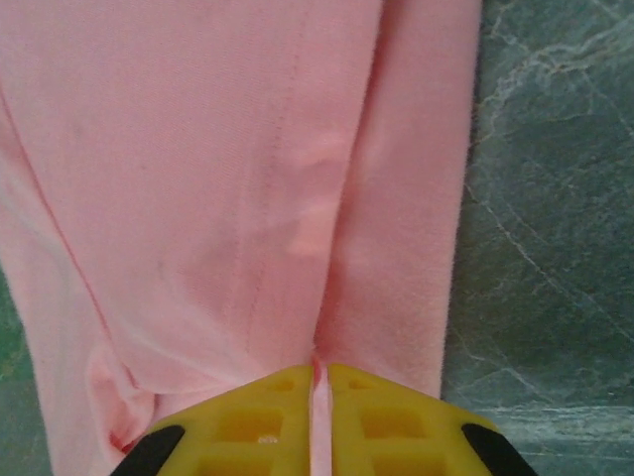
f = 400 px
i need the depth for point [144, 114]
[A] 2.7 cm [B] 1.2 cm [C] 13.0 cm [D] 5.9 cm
C
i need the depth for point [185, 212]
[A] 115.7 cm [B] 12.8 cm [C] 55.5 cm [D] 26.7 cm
B
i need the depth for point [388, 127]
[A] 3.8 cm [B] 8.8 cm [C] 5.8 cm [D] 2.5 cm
B
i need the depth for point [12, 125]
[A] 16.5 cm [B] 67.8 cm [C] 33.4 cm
A
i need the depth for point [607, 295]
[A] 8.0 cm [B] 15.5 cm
A
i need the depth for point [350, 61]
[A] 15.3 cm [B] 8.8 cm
B
